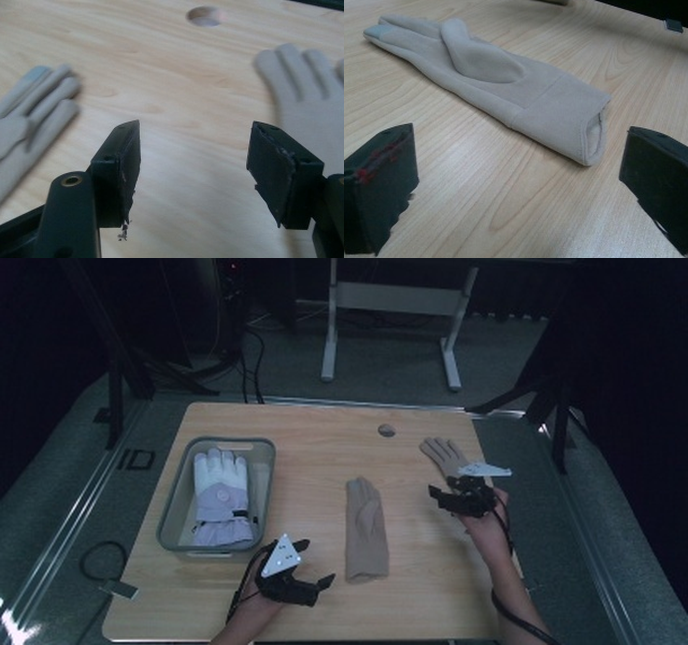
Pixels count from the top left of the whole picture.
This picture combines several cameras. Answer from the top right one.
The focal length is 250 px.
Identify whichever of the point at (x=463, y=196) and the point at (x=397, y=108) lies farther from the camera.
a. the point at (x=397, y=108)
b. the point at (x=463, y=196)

a

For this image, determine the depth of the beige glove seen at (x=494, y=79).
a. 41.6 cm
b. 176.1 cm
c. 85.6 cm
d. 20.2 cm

d

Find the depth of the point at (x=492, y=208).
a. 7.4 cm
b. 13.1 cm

b

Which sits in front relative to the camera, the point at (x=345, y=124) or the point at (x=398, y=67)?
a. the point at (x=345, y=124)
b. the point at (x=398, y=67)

a

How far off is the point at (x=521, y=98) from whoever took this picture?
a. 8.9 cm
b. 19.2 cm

b

